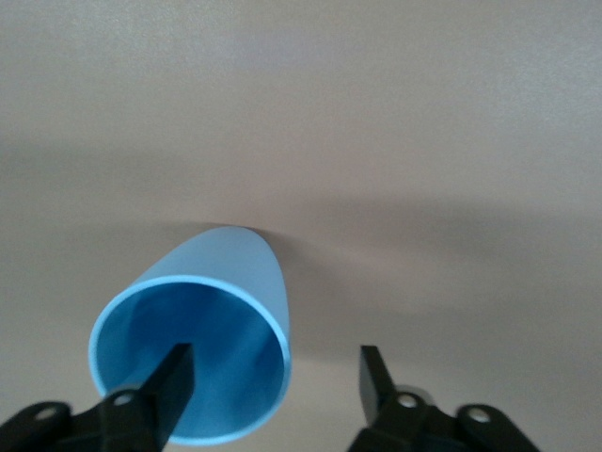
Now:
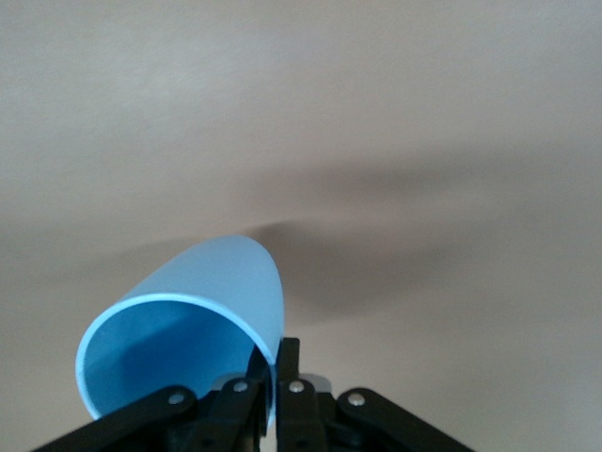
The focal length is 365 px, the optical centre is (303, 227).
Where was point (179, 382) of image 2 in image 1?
moved
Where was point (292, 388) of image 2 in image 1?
on the gripper
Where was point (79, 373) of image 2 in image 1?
moved
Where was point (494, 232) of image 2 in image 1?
[107, 208]
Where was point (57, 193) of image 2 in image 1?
out of view
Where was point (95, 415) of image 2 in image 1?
moved
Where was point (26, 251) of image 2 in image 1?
out of view
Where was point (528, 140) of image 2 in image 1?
[151, 100]
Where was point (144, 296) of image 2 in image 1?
moved
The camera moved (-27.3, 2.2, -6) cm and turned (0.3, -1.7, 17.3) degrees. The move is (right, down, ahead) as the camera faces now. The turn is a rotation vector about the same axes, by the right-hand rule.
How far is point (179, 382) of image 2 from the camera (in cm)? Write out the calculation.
In image 1: it moved, so can't triangulate
Estimated depth ≈ 17.6 cm
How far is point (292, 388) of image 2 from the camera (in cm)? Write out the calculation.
In image 1: it moves with the camera, so can't triangulate
Estimated depth ≈ 11.6 cm
